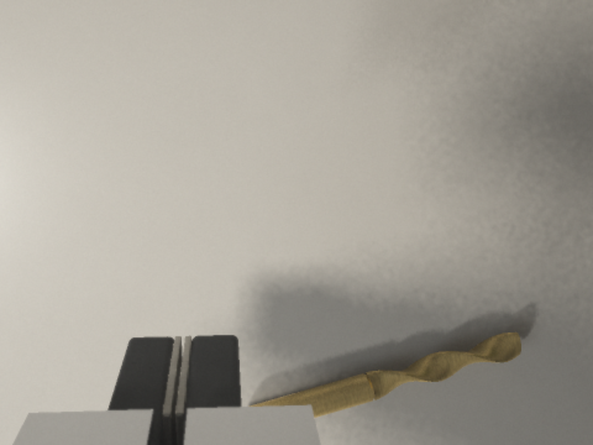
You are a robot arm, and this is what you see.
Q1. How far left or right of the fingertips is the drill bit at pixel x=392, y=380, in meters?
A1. right: 0.060 meters

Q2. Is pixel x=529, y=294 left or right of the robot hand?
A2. right

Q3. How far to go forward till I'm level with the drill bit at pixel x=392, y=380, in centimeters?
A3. around 4.7 centimeters

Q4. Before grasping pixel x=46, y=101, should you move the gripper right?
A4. no

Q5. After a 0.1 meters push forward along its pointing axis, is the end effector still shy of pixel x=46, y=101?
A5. no

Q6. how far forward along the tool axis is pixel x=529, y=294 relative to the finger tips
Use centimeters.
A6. around 6.2 centimeters

